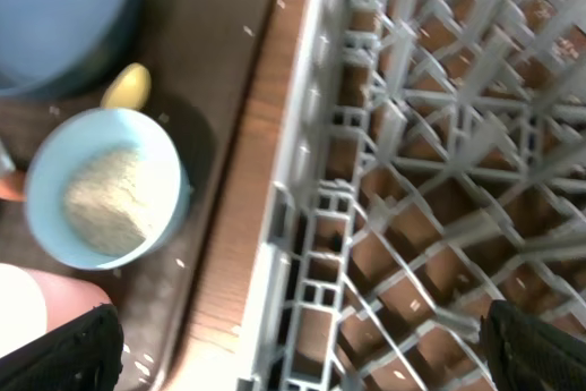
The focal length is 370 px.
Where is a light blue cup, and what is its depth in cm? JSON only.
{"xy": [101, 129], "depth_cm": 28.5}
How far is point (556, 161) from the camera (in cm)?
23.6
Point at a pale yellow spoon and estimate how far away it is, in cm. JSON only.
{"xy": [126, 94], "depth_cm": 31.7}
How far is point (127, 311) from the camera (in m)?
0.287
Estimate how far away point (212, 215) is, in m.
0.297
